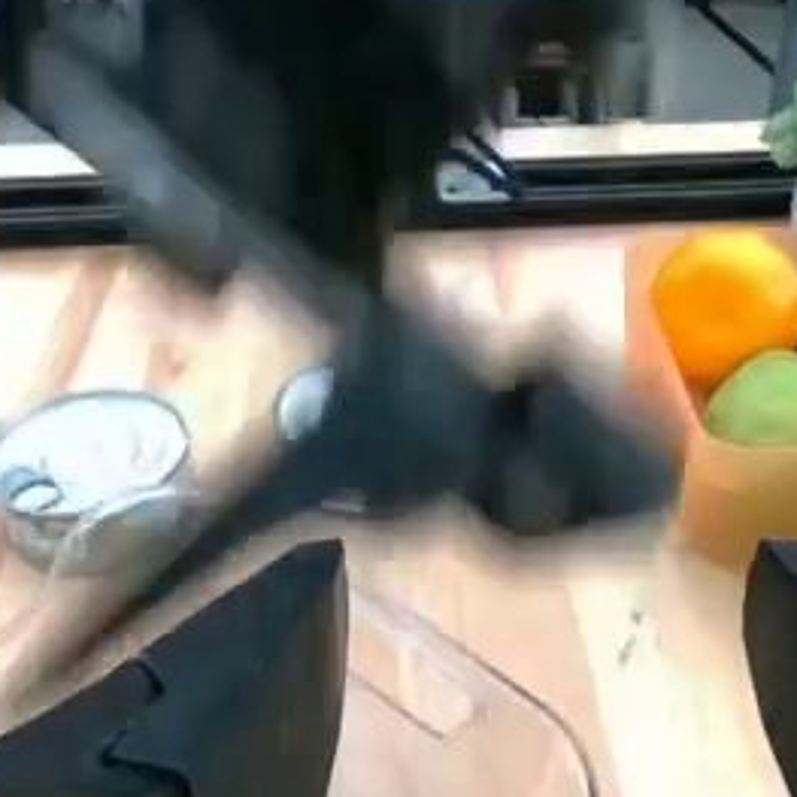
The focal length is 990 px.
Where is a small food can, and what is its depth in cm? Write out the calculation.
Position in the image: (89, 462)
Edge pixels: (7, 520), (188, 435)
Size in pixels = sqrt((188 - 7)^2 + (520 - 435)^2) = 200 px
True size: about 7.8 cm
Distance = focal length * true size / size in pixels = 990 * 7.8 / 200 = 38.6 cm
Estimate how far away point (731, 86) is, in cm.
331.9
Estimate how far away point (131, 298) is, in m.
0.59
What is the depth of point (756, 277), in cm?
42.7
